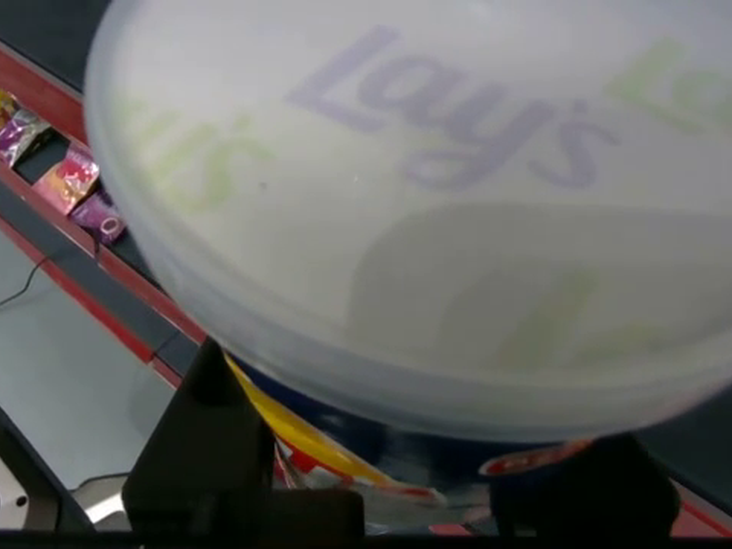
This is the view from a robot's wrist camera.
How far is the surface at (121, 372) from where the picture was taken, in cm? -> 119.9 centimetres.
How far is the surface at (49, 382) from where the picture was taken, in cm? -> 118.9 centimetres.
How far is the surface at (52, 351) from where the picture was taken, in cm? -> 122.3 centimetres.
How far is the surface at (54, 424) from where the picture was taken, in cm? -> 114.3 centimetres.
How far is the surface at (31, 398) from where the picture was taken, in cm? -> 116.9 centimetres.
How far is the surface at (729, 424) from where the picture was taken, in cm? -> 27.7 centimetres.
